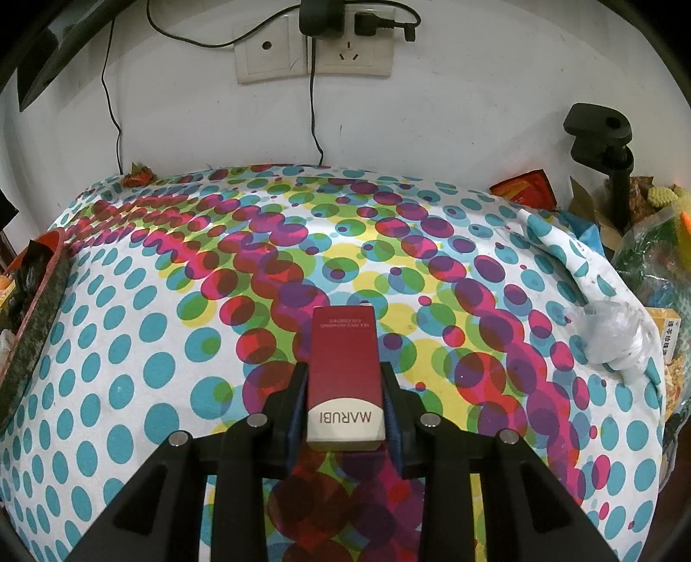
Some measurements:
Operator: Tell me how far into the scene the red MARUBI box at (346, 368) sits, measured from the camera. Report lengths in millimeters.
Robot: 101 mm
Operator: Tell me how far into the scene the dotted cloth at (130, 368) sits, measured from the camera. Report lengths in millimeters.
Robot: 126 mm
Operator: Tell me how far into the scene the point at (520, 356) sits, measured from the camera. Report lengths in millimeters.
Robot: 131 mm
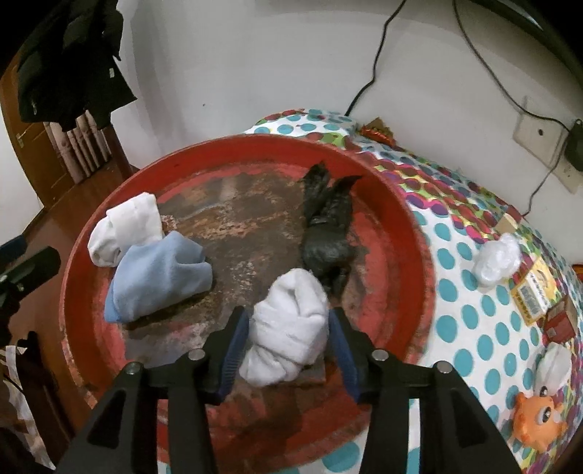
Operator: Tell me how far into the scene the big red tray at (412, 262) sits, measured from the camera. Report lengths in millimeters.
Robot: 153 mm
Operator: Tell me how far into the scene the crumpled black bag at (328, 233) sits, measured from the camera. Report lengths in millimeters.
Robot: 149 mm
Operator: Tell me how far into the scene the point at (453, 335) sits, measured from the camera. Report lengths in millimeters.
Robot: 137 mm
